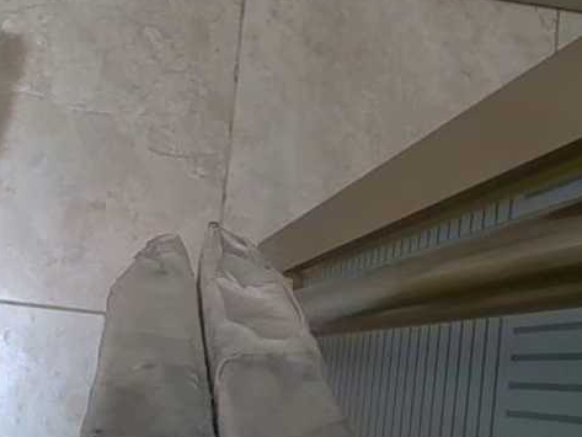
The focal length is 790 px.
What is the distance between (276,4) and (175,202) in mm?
229

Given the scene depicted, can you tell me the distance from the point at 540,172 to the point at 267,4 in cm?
53.4

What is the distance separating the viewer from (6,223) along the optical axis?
0.722m

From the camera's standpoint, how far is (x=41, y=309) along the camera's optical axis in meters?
0.717

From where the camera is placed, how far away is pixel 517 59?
0.894 metres

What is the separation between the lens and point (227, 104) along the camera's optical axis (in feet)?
2.632

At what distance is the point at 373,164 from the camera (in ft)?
2.721

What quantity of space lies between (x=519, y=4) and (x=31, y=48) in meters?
0.504

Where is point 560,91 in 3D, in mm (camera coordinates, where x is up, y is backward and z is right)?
(47, -329, 98)

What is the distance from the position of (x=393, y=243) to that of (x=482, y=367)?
4.83 inches

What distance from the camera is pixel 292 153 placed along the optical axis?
2.663 ft

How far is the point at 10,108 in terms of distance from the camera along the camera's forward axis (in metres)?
0.742

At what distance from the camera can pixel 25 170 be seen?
73.6 centimetres

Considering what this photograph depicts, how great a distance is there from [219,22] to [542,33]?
338mm

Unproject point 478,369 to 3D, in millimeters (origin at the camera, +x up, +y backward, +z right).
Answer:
(-69, -378, 82)

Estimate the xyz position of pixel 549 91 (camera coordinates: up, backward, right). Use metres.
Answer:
(0.048, -0.336, 0.096)

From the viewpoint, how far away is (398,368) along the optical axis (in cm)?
45.6
